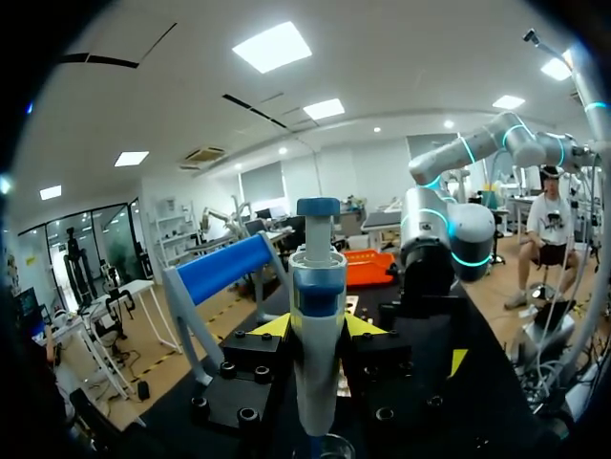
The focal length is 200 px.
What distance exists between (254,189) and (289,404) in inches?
253.88

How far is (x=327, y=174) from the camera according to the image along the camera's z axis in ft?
17.770

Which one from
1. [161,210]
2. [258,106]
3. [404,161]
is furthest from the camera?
[404,161]

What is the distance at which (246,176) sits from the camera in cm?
612.1

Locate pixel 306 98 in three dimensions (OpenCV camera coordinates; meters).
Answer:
(-0.124, -2.073, 2.489)

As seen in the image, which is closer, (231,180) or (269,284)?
(269,284)

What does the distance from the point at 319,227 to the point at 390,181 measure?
5.514 m

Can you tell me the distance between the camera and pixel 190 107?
1804 millimetres

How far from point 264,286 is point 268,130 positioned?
2.868 m

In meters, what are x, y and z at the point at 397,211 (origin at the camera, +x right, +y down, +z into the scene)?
(1.140, -0.377, 2.638)

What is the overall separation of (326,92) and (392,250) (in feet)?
7.910

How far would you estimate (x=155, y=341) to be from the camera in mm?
1517

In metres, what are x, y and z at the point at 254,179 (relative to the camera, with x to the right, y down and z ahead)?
(-1.938, -1.901, 6.072)

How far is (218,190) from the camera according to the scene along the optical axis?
5602 millimetres

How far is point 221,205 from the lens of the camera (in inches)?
222.53

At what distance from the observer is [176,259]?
3768mm

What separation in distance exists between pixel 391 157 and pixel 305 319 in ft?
18.508

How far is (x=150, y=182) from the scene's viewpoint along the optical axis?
3.472m

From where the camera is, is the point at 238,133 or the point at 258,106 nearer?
the point at 258,106

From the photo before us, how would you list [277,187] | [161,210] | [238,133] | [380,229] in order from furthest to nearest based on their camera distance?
[277,187], [161,210], [238,133], [380,229]

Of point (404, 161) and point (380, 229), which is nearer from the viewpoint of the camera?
point (380, 229)

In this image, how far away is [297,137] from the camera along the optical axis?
3.909 m

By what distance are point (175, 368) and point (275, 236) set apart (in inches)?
73.80
